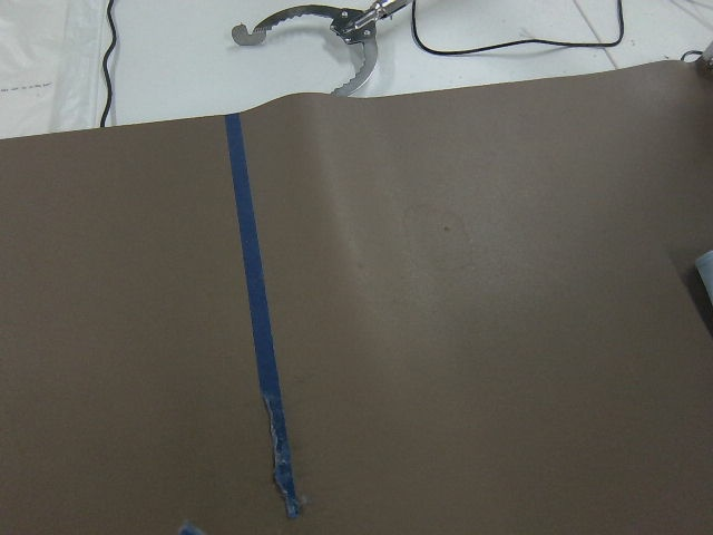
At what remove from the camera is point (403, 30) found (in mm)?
567

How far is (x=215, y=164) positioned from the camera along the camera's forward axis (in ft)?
1.105

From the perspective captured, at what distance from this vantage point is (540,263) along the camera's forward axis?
1.038ft

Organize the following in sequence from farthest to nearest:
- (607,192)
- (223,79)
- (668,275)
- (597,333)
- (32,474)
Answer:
(223,79)
(607,192)
(668,275)
(597,333)
(32,474)

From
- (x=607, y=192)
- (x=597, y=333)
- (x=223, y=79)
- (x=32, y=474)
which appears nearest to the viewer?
(x=32, y=474)

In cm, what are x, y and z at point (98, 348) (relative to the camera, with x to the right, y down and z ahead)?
(-13.8, 4.1, 27.6)

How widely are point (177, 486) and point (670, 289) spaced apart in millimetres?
297

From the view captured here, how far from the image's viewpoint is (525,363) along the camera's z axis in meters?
0.286

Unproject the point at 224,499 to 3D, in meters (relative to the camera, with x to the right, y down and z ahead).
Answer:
(-0.063, 0.108, 0.245)

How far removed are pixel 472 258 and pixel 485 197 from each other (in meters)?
0.047

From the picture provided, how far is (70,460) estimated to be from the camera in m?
0.249

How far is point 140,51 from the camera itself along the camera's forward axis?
52.6 centimetres

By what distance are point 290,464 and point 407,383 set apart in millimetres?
72

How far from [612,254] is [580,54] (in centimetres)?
34.9

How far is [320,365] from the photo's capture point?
27.8 cm

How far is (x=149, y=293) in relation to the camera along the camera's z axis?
29.2 cm

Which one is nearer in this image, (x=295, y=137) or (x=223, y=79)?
(x=295, y=137)

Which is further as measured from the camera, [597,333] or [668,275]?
[668,275]

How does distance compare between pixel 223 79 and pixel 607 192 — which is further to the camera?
pixel 223 79

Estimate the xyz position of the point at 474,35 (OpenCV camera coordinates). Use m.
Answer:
(0.130, -0.261, 0.574)

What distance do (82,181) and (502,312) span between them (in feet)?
0.885

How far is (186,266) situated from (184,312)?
2.9 cm

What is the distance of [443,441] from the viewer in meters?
0.263
